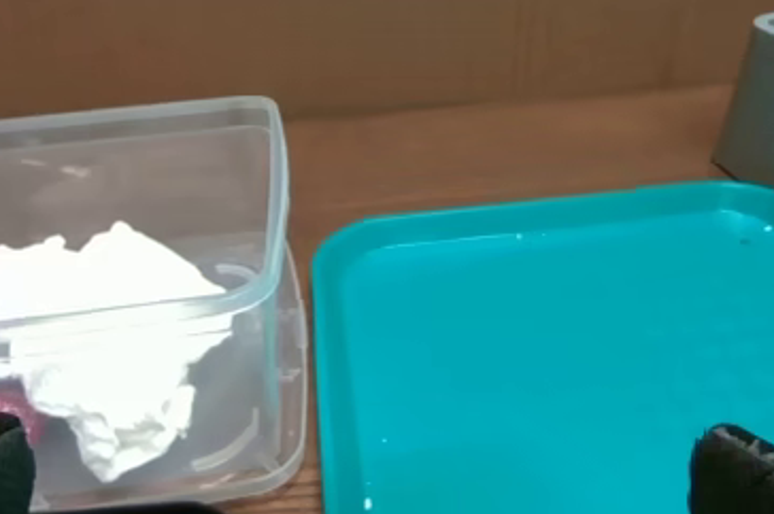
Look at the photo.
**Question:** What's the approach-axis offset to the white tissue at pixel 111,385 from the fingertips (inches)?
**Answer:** about 5.7 in

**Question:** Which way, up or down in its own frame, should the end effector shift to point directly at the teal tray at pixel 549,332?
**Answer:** down

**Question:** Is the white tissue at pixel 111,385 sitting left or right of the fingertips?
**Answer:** left

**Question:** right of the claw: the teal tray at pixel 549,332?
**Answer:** yes

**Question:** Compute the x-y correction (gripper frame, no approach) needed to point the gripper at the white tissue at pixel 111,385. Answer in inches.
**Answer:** left by 4.0 in / down by 4.4 in

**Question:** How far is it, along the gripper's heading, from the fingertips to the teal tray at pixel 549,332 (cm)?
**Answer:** about 22.1 cm

